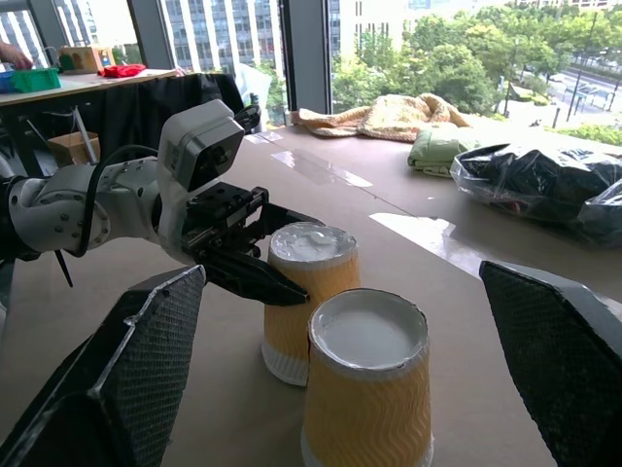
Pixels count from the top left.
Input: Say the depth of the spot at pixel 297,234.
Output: 23.9 centimetres
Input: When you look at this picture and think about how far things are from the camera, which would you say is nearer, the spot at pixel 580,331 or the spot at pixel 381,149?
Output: the spot at pixel 580,331
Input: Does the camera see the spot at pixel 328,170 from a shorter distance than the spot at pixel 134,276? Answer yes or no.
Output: no
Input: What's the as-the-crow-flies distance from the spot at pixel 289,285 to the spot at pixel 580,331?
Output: 16.5 centimetres
